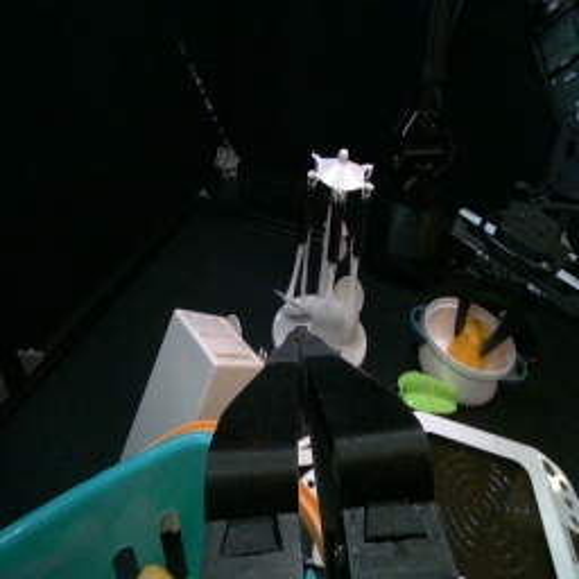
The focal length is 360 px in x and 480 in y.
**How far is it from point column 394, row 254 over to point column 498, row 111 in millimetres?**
312 mm.

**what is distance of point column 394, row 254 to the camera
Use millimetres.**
618 mm.

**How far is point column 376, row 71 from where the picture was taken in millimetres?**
698 mm.

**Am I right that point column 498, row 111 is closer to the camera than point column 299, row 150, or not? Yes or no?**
Yes.

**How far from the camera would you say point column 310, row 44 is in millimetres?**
713 mm.

